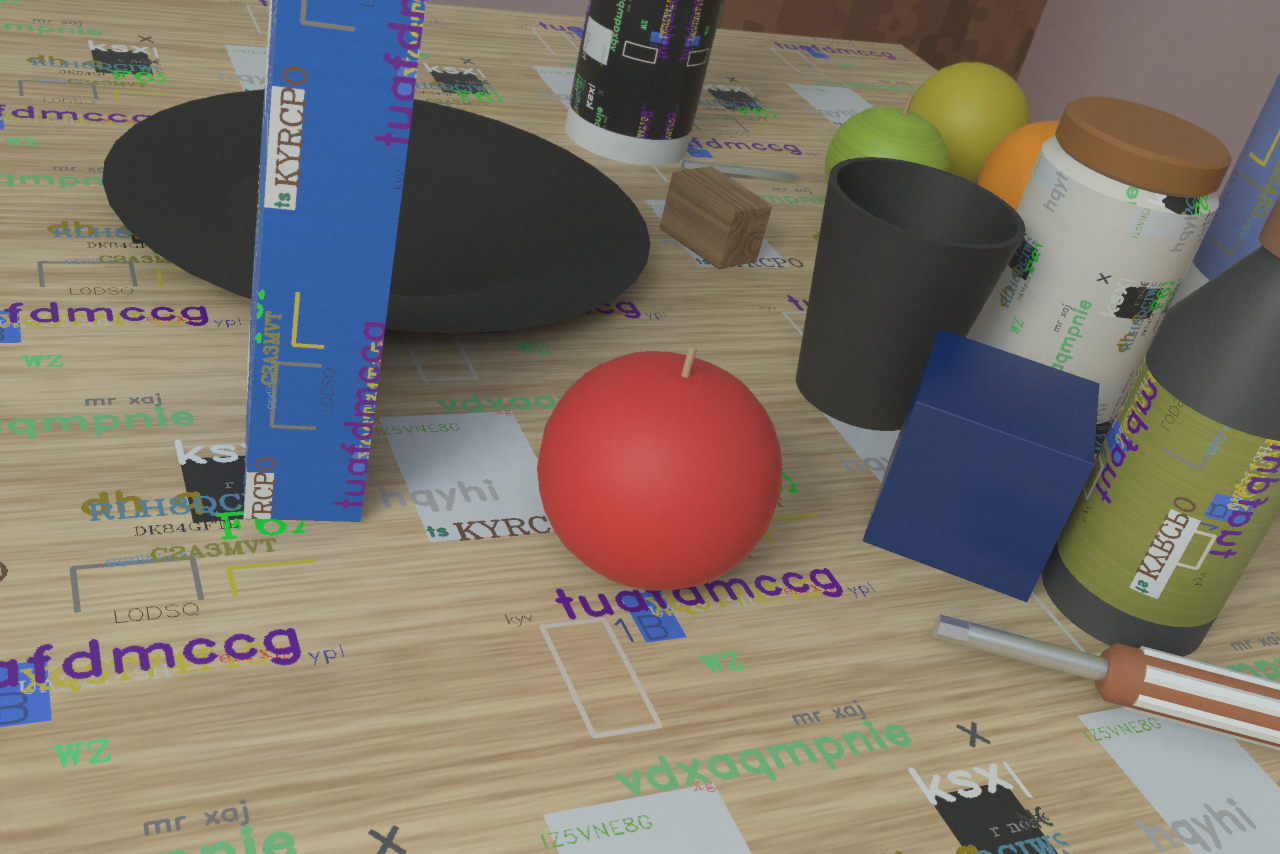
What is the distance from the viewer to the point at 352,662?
381mm

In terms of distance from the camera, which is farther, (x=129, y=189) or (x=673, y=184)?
(x=673, y=184)

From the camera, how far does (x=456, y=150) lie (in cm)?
67.0

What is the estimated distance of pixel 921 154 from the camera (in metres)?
0.690

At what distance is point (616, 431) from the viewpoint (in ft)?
1.296

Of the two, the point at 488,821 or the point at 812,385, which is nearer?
the point at 488,821

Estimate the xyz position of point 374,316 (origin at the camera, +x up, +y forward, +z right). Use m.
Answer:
(0.032, 0.390, -0.077)

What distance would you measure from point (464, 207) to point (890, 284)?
222mm

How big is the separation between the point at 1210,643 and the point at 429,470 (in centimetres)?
28.0

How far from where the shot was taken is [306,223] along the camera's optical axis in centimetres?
36.9

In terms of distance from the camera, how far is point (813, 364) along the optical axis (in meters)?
0.547

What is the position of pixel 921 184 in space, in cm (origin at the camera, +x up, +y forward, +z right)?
(10.0, 55.6, 11.6)

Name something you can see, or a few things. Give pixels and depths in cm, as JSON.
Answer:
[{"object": "ball", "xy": [971, 112], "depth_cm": 75.2}]

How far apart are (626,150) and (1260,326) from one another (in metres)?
0.391

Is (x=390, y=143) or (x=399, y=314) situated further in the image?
(x=399, y=314)

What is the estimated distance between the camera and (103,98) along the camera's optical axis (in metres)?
0.656

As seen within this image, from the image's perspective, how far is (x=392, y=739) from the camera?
36.1 cm

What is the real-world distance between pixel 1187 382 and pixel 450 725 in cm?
24.6
